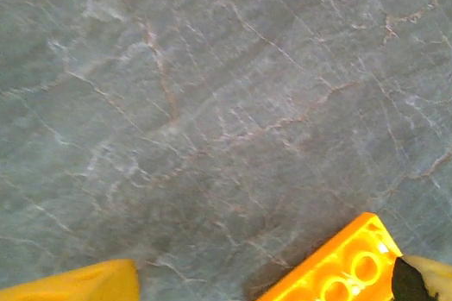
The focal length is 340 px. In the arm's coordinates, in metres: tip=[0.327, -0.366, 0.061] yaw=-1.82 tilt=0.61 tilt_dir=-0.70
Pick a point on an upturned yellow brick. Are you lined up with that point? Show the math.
Upturned yellow brick: at (327, 299)
Going straight down, the gripper lands at: (232, 245)
Error right in the image ≈ 0.036 m
Error up in the image ≈ -0.022 m
Image right, in the arm's axes = (cos(yaw), sin(yaw)) = (cos(-1.82), sin(-1.82)) = (-0.247, -0.969)
Image up, in the arm's axes = (-sin(yaw), cos(yaw)) = (0.969, -0.247)
Move = error right × image right + error up × image up = 0.036 × (-0.247, -0.969) + (-0.022) × (0.969, -0.247) = (-0.030, -0.029) m
New position = tip + move = (0.327, -0.366) + (-0.030, -0.029) = (0.297, -0.395) m
Distance to move = √((-0.030)² + (-0.029)²) = 0.042 m
Lined up (within 0.02 m)? 0.042 ≥ 0.02, so no
